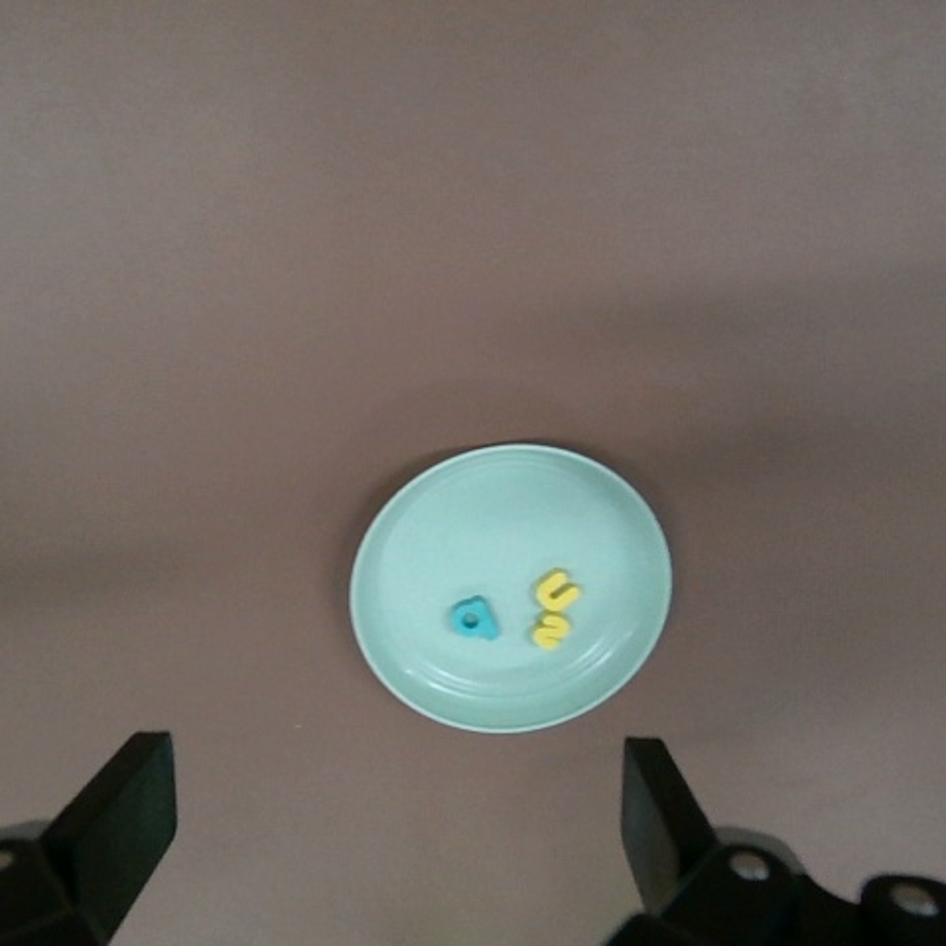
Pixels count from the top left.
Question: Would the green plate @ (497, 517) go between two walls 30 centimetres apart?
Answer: Yep.

